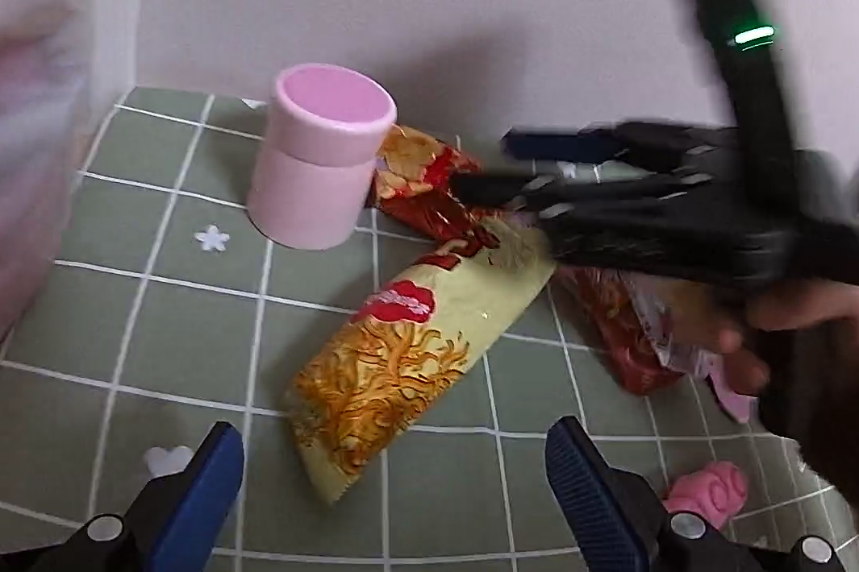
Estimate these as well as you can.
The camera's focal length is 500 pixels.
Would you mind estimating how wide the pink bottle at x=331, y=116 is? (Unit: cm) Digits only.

4.6

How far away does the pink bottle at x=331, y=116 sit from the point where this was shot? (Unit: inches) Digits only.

6.7

